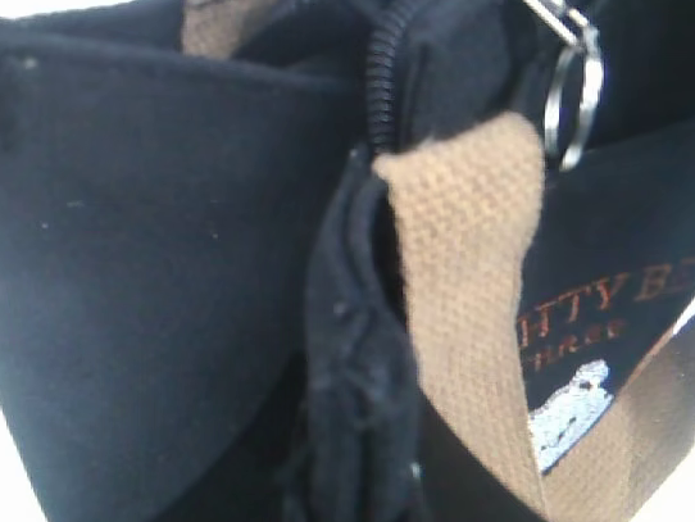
- Find the depth of the point at (112, 257). Give it in inches. Round it.
= 4
- nearer the camera? the point at (249, 486) or the point at (135, 298)
= point at (249, 486)
- camera to the point at (136, 423) distance pls
Give it in inches. Round it.
= 4
- From where this photo was taken, how far away is the point at (273, 380) in inches? Round it.
= 5
- depth of the point at (248, 440)
Give it in inches. Round it.
= 3
- Compute the depth of the point at (282, 418) in camera coordinates. Give it in inches. Round it.
= 4
